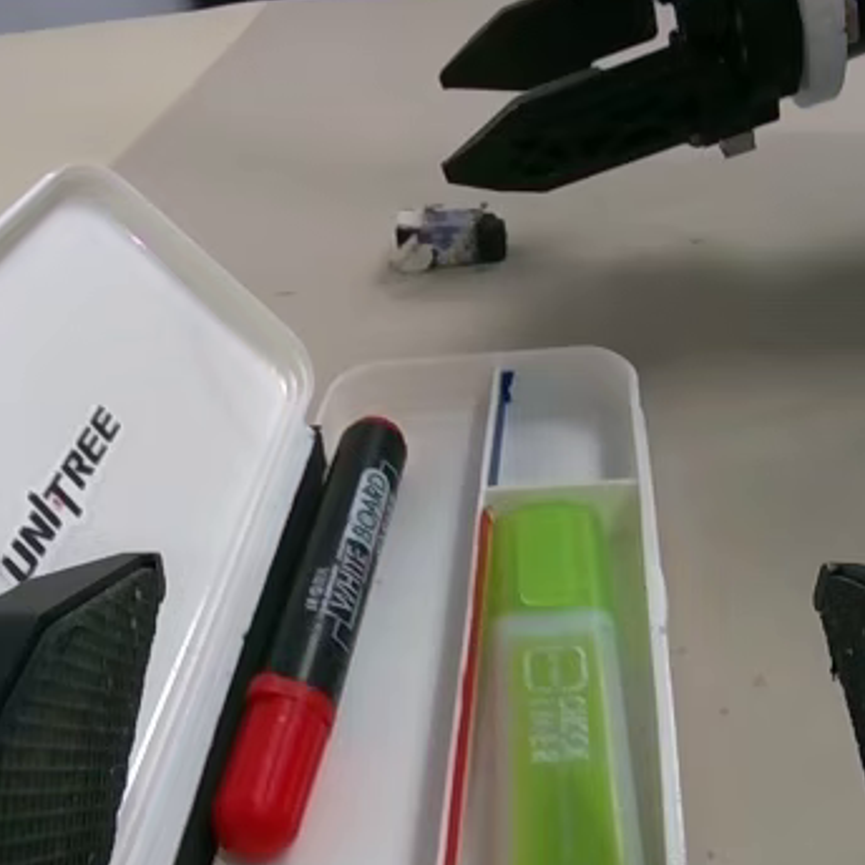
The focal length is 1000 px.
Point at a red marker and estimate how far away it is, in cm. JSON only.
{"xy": [262, 795], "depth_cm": 17.9}
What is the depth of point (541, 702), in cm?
19.3
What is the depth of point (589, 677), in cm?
19.6
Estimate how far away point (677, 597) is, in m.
0.224
